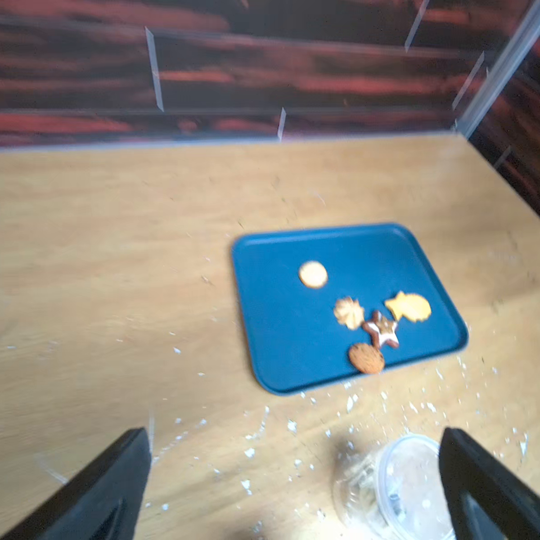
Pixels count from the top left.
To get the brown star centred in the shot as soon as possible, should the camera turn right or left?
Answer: right
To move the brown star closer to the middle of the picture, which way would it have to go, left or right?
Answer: left
